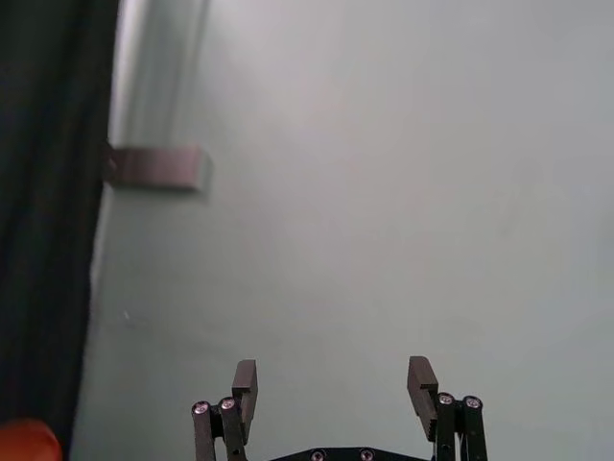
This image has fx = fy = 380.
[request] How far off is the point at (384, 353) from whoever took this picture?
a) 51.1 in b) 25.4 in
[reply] b
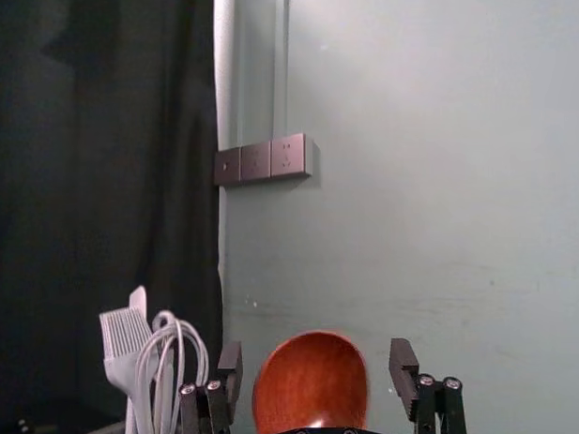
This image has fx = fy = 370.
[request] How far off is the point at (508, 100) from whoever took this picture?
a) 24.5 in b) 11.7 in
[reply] a
